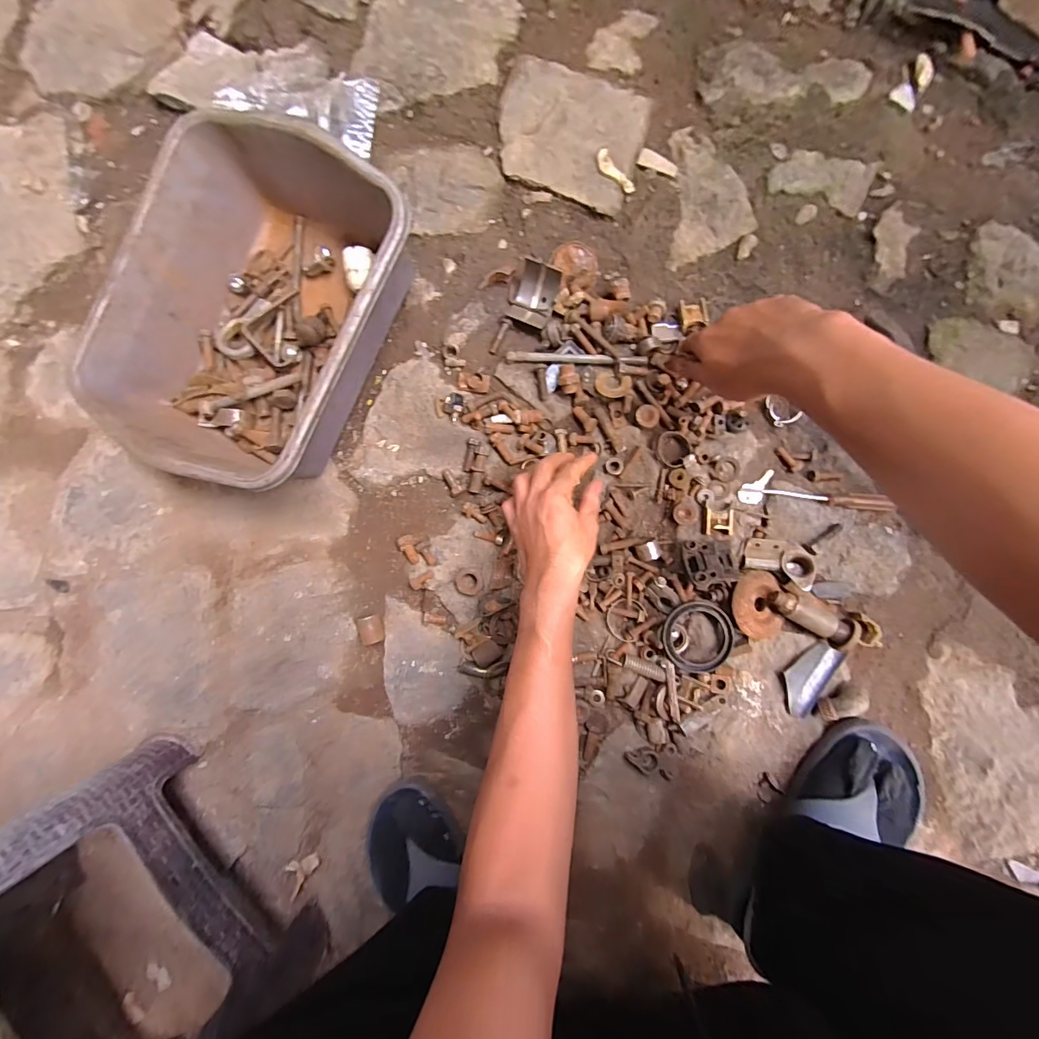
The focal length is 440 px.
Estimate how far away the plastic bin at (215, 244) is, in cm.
48.3
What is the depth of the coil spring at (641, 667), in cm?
48.6
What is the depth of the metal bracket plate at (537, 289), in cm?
51.5
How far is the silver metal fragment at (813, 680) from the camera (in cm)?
47.5
